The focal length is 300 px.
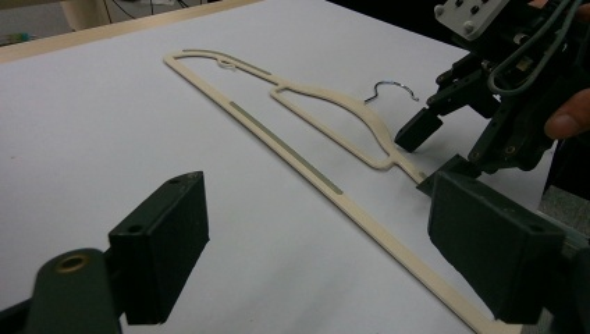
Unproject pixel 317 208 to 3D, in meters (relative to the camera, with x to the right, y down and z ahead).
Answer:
(0.017, 0.031, 0.230)

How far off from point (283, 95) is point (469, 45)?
0.19 m

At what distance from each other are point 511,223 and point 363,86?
0.32 metres

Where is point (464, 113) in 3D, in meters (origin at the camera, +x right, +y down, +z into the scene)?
(0.197, -0.063, 0.351)

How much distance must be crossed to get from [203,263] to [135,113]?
0.18 meters

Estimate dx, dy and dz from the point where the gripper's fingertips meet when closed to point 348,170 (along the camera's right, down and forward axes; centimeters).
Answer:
(3.7, -0.5, 14.8)

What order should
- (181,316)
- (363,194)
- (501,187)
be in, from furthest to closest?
(501,187) > (363,194) > (181,316)

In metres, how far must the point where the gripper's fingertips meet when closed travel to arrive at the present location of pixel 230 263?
0.11

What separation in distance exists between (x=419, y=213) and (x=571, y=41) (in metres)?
0.14

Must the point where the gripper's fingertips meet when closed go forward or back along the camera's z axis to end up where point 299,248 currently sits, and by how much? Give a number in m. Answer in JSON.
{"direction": "forward", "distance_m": 0.091}

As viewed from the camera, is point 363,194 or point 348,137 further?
point 348,137

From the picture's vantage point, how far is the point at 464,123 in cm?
33.5

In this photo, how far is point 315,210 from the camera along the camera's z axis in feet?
0.75

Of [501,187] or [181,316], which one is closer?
[181,316]

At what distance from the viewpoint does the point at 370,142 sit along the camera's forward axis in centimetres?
29.3

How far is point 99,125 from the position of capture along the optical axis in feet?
0.88

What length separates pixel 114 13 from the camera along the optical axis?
1494mm

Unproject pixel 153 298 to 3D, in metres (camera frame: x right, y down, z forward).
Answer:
(-0.033, 0.030, 0.069)

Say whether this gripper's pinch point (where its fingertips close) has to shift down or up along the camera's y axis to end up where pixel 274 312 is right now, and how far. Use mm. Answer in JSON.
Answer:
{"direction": "down", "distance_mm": 76}

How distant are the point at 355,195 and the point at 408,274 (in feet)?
0.23

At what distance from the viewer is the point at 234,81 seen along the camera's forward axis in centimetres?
34.7

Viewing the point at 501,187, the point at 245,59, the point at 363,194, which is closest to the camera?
the point at 363,194

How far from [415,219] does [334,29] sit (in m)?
0.37

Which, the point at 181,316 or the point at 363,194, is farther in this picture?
the point at 363,194

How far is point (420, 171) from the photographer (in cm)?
26.6

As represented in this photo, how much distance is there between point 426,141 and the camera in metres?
0.30

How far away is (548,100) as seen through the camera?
180 millimetres
